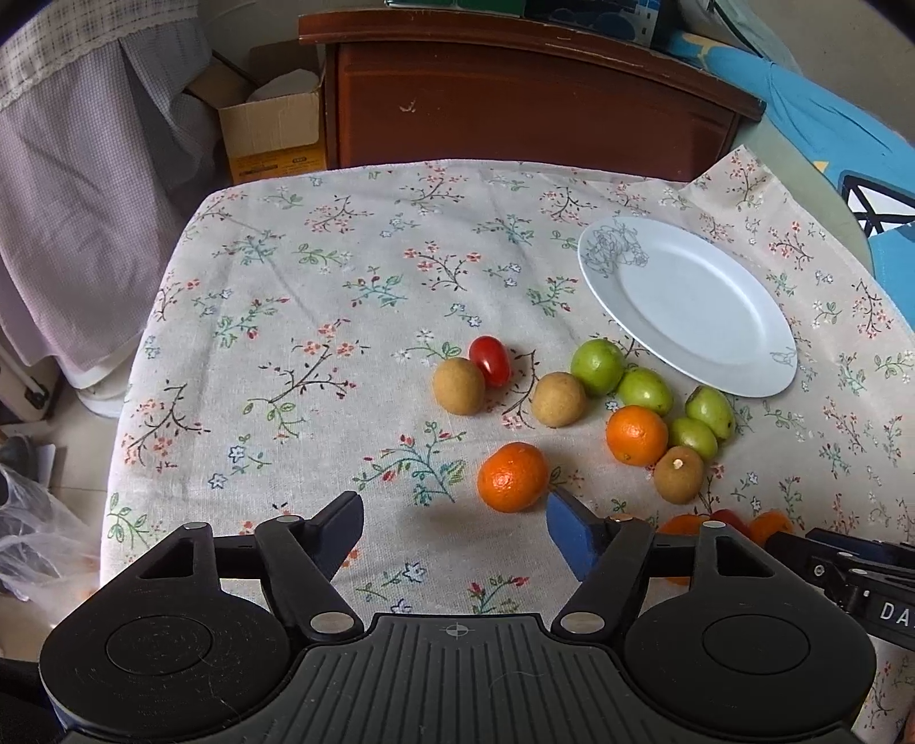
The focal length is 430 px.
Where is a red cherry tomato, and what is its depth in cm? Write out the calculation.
Pixel: (487, 352)
Edges: (477, 338), (505, 383)
Size in the image = √((505 − 477)² + (383 − 338)²) = 53 px
Actual size ≈ 2.9 cm
Depth = focal length × actual size / size in the image = 430 × 2.9 / 53 = 23.5 cm
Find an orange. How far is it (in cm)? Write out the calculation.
Pixel: (513, 479)
Edges: (484, 501), (543, 455)
Size in the image = √((543 − 484)² + (501 − 455)²) = 75 px
Actual size ≈ 3.2 cm
Depth = focal length × actual size / size in the image = 430 × 3.2 / 75 = 18.3 cm
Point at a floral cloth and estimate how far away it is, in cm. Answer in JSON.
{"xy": [313, 300], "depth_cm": 25.8}
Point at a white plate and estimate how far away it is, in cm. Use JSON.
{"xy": [675, 293], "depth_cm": 30.3}
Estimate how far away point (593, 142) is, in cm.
37.7
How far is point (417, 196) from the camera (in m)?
0.346
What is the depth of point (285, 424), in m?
0.204
